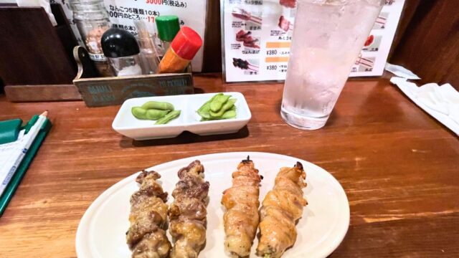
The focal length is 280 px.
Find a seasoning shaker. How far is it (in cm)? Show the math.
Position in the image: (147, 49)
Opposite edges: (140, 19), (153, 74)
Size in the image = √((153 − 140)² + (74 − 19)²) = 57 px
Physical size ≈ 8.1 cm
Depth = focal length × physical size ÷ size in the image = 280 × 8.1 ÷ 57 = 39.8 cm
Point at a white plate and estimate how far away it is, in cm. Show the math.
Position in the image: (182, 121)
Opposite edges: (112, 124), (251, 114)
Size in the image = √((251 − 112)² + (124 − 114)²) = 139 px
Physical size ≈ 16.1 cm
Depth = focal length × physical size ÷ size in the image = 280 × 16.1 ÷ 139 = 32.4 cm
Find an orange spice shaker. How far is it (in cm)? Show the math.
Position in the image: (181, 51)
Opposite edges: (164, 72), (195, 31)
Size in the image = √((195 − 164)² + (72 − 31)²) = 51 px
Physical size ≈ 6.6 cm
Depth = focal length × physical size ÷ size in the image = 280 × 6.6 ÷ 51 = 36.2 cm
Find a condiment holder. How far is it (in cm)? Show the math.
Position in the image: (125, 83)
Opposite edges: (73, 80), (192, 87)
Size in the image = √((192 − 73)² + (87 − 80)²) = 119 px
Physical size ≈ 16.1 cm
Depth = focal length × physical size ÷ size in the image = 280 × 16.1 ÷ 119 = 37.9 cm
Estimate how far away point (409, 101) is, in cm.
40.7
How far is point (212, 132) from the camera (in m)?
0.336
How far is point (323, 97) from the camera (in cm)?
32.8
